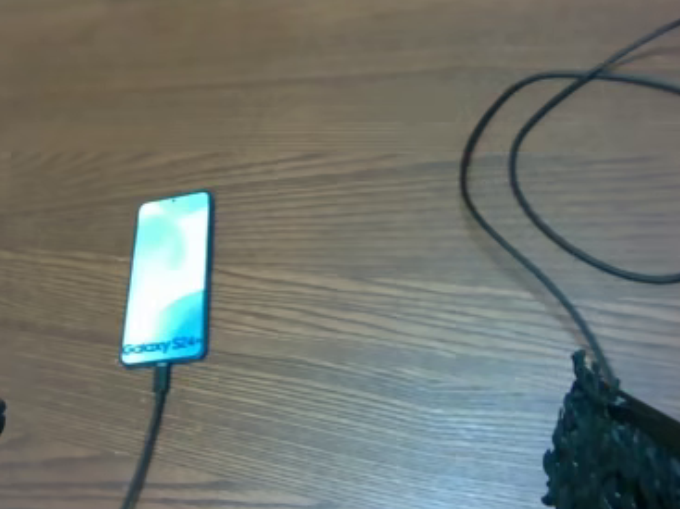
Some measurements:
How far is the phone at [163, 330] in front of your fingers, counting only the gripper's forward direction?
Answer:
Roughly 33.2 centimeters ahead of the tips.
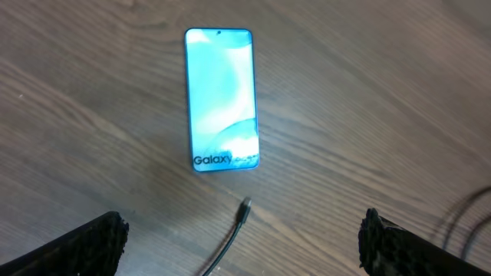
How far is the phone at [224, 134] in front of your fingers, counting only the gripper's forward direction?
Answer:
Roughly 18.2 centimeters ahead of the tips.
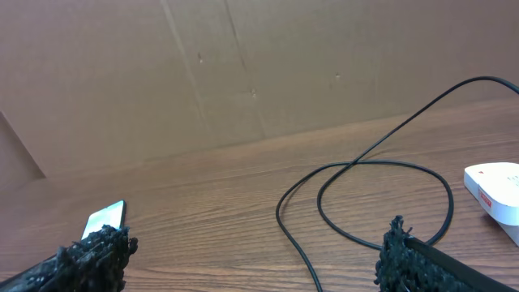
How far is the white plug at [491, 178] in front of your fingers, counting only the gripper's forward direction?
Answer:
Roughly 18.4 centimeters ahead of the tips.
